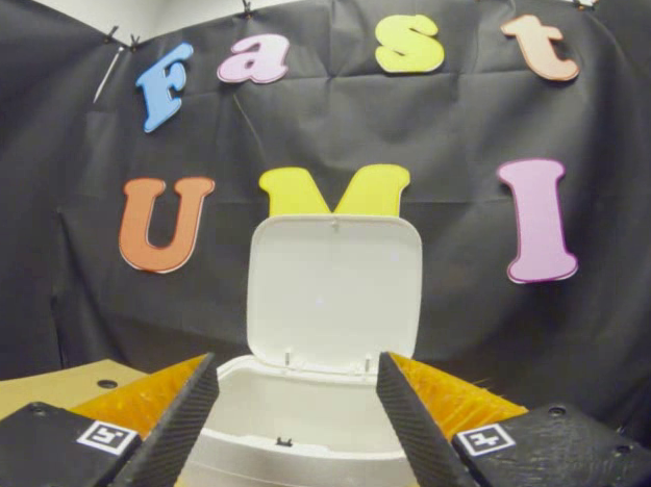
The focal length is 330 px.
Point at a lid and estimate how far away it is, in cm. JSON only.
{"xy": [333, 263], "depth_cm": 34.8}
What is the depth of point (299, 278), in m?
0.353
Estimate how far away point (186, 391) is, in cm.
10.4
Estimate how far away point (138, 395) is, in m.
0.095
